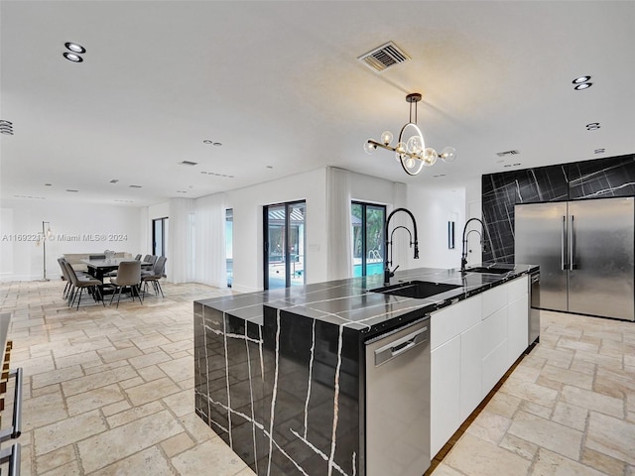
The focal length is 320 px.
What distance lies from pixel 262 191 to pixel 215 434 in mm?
5680

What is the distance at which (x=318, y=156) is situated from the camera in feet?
16.2

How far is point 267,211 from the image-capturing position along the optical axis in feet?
24.6

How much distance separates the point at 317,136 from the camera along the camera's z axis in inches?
157

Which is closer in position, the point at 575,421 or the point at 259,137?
the point at 575,421

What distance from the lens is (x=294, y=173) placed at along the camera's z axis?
617cm

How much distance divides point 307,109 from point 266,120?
54 centimetres

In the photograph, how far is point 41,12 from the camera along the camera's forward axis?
5.87 ft

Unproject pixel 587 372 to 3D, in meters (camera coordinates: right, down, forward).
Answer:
(2.63, 1.31, 3.07)

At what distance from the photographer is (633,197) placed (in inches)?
190

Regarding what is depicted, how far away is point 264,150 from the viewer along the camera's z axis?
4.58 m

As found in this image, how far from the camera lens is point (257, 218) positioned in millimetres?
7434

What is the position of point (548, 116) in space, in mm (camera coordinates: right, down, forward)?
(2446, -1289, 3346)

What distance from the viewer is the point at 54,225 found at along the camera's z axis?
35.3 feet

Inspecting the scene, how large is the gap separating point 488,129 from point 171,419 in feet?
14.2

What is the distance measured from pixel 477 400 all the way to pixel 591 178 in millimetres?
4927

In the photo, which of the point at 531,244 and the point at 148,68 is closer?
the point at 148,68

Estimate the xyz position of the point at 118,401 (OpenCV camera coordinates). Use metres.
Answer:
(-1.63, 1.34, 2.59)

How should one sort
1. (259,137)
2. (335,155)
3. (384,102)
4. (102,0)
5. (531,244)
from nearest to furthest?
1. (102,0)
2. (384,102)
3. (259,137)
4. (335,155)
5. (531,244)

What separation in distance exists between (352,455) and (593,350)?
3874mm

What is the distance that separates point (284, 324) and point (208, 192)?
25.7ft

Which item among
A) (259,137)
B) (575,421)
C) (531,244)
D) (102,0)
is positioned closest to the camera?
(102,0)
